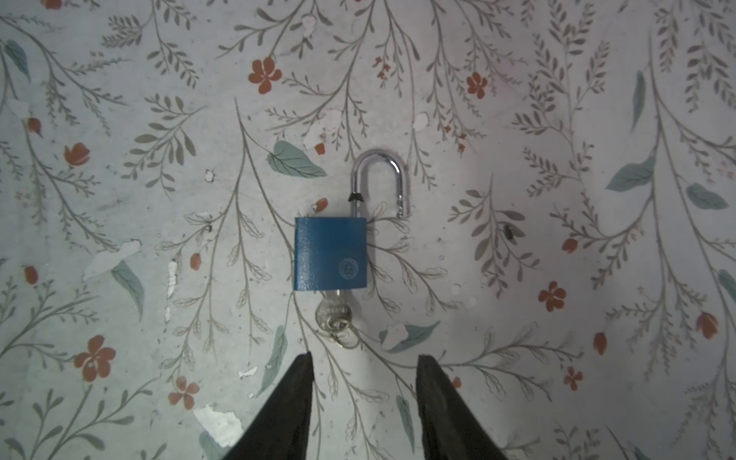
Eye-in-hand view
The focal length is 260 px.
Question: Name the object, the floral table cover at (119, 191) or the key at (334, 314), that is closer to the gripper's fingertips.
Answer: the key

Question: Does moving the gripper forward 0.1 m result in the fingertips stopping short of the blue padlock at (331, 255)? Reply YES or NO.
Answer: NO

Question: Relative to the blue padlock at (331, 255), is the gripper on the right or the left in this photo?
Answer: right

